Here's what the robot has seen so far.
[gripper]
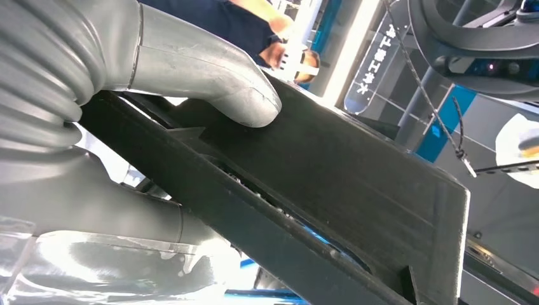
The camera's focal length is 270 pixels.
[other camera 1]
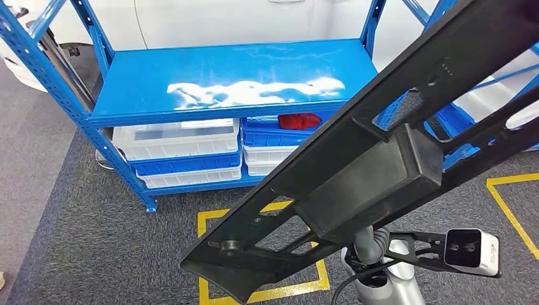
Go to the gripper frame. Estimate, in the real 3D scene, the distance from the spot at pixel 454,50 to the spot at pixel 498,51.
Approximately 3.5 centimeters.
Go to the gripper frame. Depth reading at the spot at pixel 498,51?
24.2 centimeters.
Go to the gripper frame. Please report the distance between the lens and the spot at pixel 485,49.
Close to 24.9 centimeters.
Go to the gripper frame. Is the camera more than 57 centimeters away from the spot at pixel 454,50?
no
